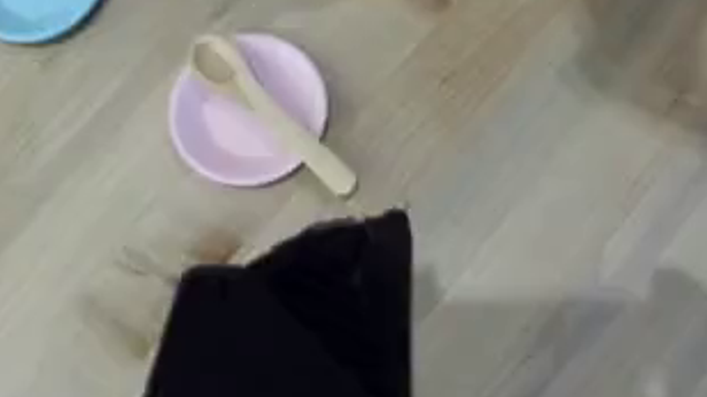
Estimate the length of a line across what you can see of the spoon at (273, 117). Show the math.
Physical size ≈ 11.2 cm
Endpoints: (197, 41), (349, 193)
Apparent size = √((349 − 197)² + (193 − 41)²) = 215 px
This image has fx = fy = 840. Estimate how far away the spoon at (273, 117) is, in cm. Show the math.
Distance = focal length × physical size ÷ apparent size = 840 × 11.2 ÷ 215 = 43.8 cm
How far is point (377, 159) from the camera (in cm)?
42.0
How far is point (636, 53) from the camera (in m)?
0.427
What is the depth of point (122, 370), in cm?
39.9
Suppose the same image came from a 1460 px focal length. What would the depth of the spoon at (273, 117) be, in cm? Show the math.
Distance = focal length × physical size ÷ apparent size = 1460 × 11.2 ÷ 215 = 76.1 cm
